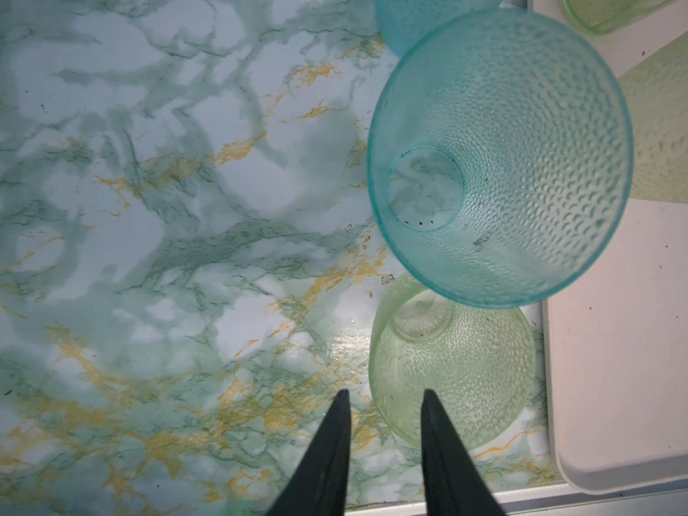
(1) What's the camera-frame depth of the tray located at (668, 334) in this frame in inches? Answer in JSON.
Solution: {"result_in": 7.4}
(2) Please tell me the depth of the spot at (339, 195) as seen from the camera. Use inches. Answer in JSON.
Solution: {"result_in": 7.6}
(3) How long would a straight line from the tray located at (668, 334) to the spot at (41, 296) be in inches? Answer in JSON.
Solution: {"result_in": 17.1}
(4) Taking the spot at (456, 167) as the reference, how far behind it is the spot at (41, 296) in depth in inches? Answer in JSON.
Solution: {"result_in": 1.4}
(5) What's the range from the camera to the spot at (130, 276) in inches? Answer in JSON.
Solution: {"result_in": 8.3}
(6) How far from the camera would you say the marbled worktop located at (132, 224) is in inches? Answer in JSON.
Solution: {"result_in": 8.1}
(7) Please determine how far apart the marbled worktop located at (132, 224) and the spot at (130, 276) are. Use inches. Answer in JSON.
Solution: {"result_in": 1.3}
